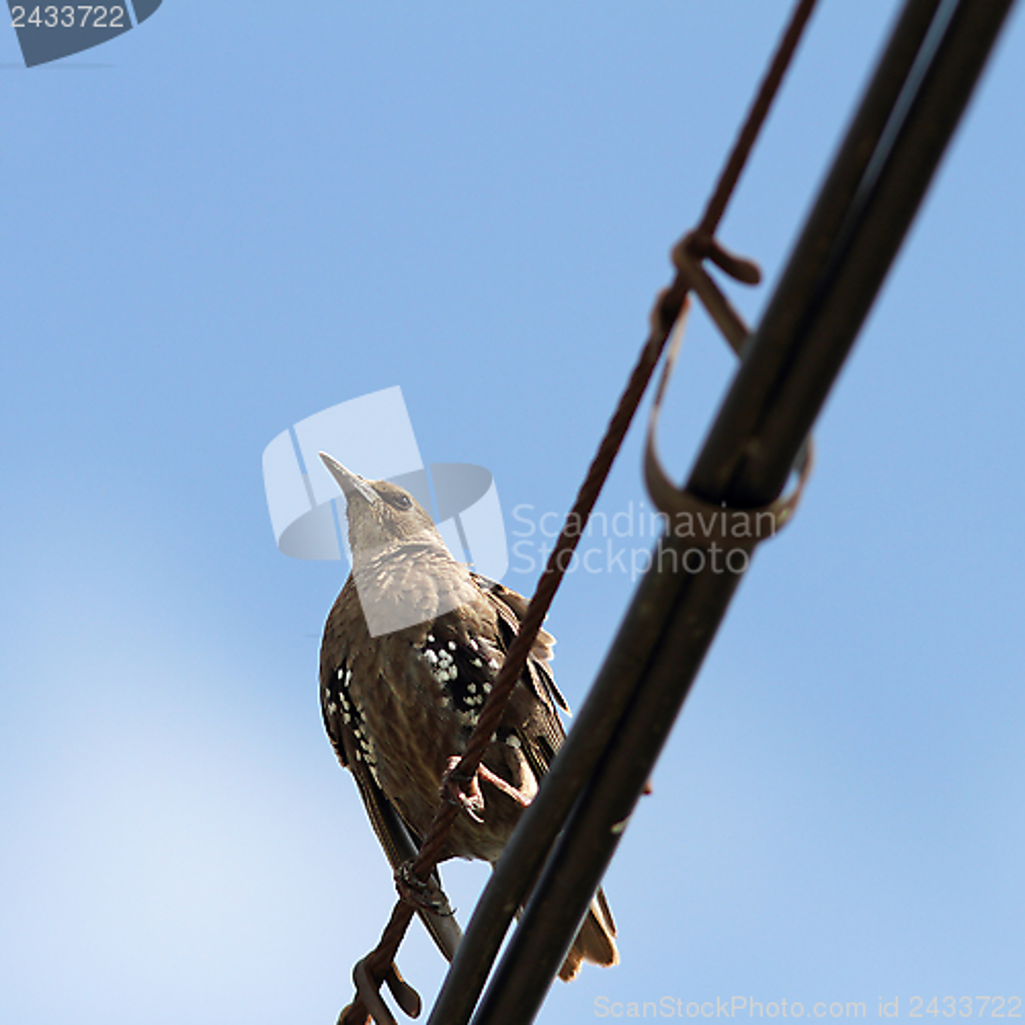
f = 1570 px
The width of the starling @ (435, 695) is 7.3 cm.
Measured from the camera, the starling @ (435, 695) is 47.8 cm away.
